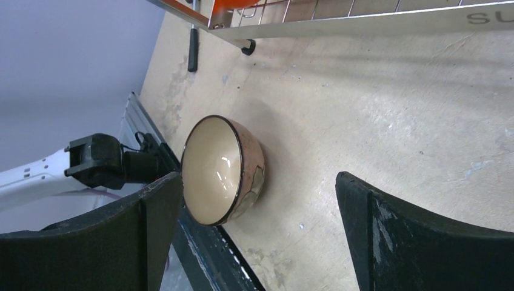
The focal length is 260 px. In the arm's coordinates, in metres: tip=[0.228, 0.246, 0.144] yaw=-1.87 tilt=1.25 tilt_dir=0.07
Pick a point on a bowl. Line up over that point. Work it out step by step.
Bowl: at (222, 162)
Spot straight below the gripper: (367, 185)
Offset right in the picture ~ -0.195 m
Offset up in the picture ~ 0.039 m
Picture right, in the arm's axes = (cos(yaw), sin(yaw)) = (cos(-1.87), sin(-1.87)) = (-0.295, -0.956)
Picture up, in the arm's axes = (-sin(yaw), cos(yaw)) = (0.956, -0.295)
Move = offset right * picture right + offset up * picture up = -0.195 * (-0.295, -0.956) + 0.039 * (0.956, -0.295) = (0.095, 0.175) m
New position = tip + move = (0.228, 0.246) + (0.095, 0.175) = (0.323, 0.421) m
Length of the move = sqrt(0.095**2 + 0.175**2) = 0.199 m
Lined up before the move (within 0.02 m)? 0.199 >= 0.02, so no
